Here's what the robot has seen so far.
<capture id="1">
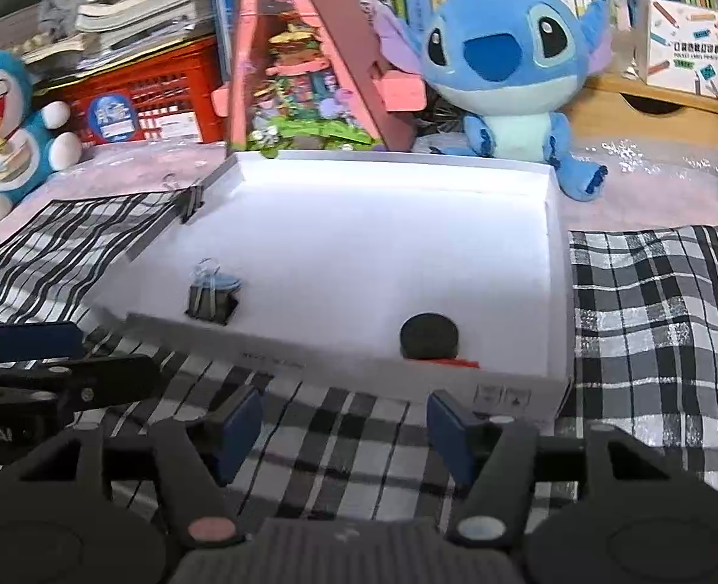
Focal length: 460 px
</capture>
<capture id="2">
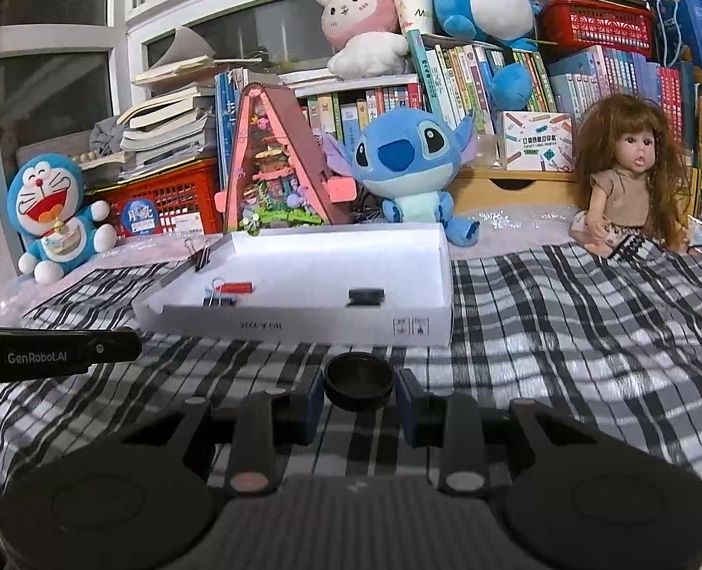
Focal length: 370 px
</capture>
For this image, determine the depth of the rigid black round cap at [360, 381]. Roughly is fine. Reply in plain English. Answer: The camera sees the rigid black round cap at [360, 381] at a depth of 6 inches.
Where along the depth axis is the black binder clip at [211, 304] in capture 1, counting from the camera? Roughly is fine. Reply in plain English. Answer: The z-distance from the camera to the black binder clip at [211, 304] in capture 1 is 12 inches.
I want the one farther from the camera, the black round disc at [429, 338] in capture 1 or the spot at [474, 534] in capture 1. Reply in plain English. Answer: Comparing how far the black round disc at [429, 338] in capture 1 and the spot at [474, 534] in capture 1 are from the camera, the farther is the black round disc at [429, 338] in capture 1.
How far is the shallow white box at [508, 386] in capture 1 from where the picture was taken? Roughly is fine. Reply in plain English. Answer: From where the picture was taken, the shallow white box at [508, 386] in capture 1 is about 8 inches away.
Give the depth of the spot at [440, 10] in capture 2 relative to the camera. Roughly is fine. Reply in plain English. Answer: Along the camera's viewing axis, the spot at [440, 10] in capture 2 is 20 inches out.
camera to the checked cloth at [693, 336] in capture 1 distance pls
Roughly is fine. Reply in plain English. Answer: The camera is separated from the checked cloth at [693, 336] in capture 1 by 9 inches.
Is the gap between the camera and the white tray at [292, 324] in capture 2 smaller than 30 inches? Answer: yes
